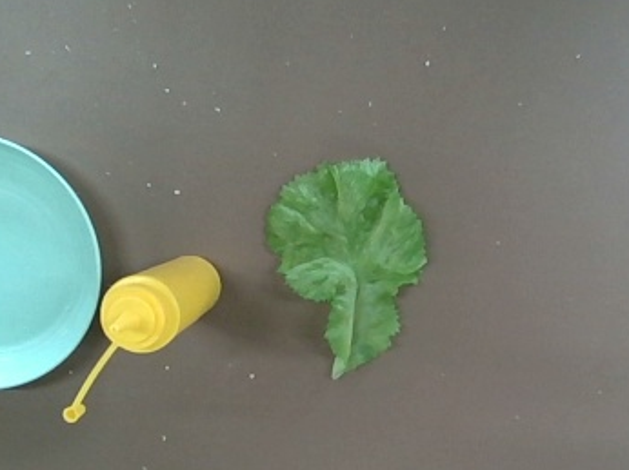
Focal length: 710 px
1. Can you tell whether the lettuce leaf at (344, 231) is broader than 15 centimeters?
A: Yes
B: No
B
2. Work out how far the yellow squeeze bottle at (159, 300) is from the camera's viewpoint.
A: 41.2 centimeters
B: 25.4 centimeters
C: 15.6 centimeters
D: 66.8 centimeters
A
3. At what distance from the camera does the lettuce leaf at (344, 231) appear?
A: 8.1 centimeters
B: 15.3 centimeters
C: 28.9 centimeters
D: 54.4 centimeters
D
